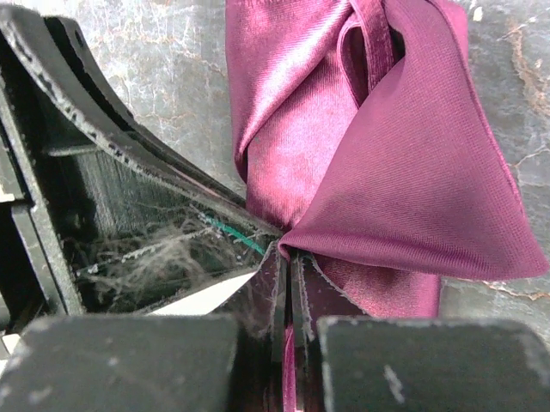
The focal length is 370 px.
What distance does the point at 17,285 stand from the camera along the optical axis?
0.114 m

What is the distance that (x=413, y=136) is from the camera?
0.111 meters

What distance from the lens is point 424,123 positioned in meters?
0.109

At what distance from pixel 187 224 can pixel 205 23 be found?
4.01 inches

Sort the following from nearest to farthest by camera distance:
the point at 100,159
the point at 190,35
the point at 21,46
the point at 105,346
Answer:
the point at 105,346, the point at 21,46, the point at 100,159, the point at 190,35

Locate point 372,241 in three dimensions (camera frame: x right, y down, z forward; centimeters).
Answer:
(3.1, 1.1, 11.7)

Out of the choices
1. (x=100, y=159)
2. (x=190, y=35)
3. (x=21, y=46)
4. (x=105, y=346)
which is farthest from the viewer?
(x=190, y=35)

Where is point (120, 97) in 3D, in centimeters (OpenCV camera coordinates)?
(-9.3, -6.6, 23.0)

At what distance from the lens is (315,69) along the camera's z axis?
0.441 ft

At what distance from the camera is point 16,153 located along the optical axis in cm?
10.2

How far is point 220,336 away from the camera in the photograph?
3.3cm

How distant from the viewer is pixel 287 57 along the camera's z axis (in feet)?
0.439

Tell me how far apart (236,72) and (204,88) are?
4.3 cm

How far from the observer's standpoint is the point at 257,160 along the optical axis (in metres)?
0.153

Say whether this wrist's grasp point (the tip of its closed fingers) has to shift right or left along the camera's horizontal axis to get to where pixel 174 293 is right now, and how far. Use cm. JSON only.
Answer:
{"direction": "left", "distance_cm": 4.4}

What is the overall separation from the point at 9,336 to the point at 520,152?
163 mm

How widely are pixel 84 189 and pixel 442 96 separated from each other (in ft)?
0.372

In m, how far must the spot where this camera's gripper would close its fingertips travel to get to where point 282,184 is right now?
0.026

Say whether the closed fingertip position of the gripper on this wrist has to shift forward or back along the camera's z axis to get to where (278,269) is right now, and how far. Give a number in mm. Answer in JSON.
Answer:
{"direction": "back", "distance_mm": 38}

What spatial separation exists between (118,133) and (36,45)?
29 mm

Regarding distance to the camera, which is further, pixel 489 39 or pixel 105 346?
pixel 489 39

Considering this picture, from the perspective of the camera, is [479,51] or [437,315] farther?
[437,315]

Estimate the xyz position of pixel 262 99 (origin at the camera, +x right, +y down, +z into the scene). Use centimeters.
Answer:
(-0.5, -4.1, 14.2)

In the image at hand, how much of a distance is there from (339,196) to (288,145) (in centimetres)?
3.2

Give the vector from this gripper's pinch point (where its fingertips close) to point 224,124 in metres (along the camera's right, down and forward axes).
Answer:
(-0.031, -0.057, 0.034)

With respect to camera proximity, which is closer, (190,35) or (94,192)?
(94,192)

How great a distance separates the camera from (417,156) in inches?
4.36
